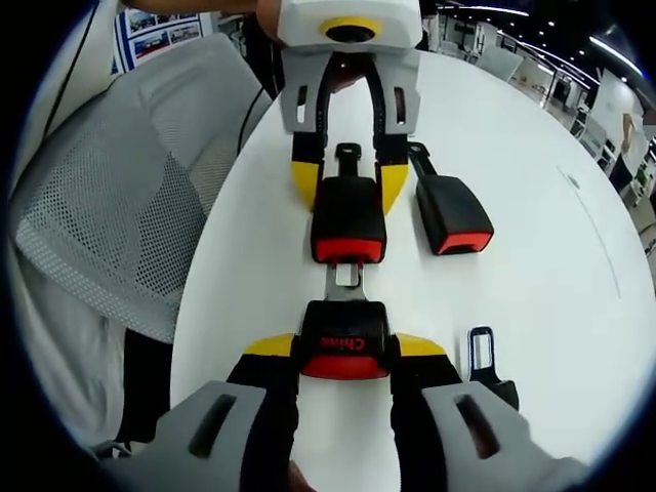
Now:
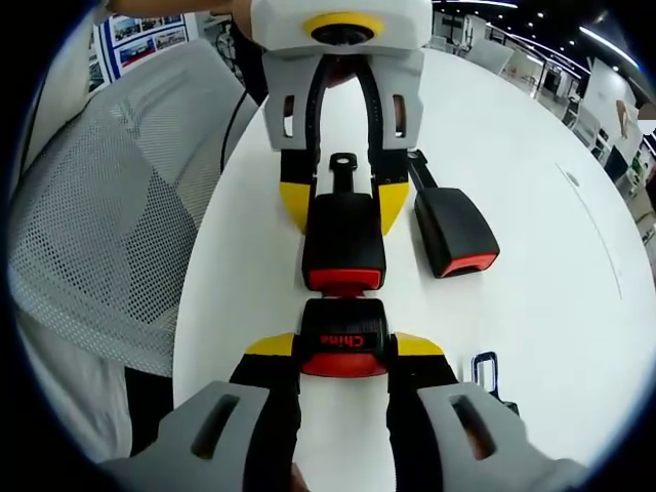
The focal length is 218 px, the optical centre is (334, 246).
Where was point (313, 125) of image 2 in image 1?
[322, 112]
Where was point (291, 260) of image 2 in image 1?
[299, 235]
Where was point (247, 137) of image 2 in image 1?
[262, 126]
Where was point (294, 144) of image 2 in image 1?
[305, 128]
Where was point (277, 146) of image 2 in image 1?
[290, 129]
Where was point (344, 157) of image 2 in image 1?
[349, 147]
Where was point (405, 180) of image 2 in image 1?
[405, 162]
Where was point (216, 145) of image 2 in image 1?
[230, 138]
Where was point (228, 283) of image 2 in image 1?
[238, 254]
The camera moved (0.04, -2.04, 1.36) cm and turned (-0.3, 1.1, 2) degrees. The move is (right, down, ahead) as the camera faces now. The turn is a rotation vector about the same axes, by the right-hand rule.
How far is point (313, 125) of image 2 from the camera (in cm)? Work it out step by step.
Match in image 1: (322, 112)
Lens distortion: too large to triangulate
Depth ≈ 11.6 cm
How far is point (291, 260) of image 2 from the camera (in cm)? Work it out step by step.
Match in image 1: (299, 235)
Lens distortion: small
With the camera's turn undone = (299, 235) rotated by (0.3, -1.1, -2) degrees = (294, 235)
Shift in y = 235 - 260 = -25 px
Pixels from centre = 235 - 246 = -11 px
Depth = (focal length × move down - pixels from centre × move ahead) / shift = (218 × (-2.04) - (-11) × 1.36) / (-25) = (-444.72 - (-14.96)) / (-25) = -429.76 / (-25) = 17.2 cm
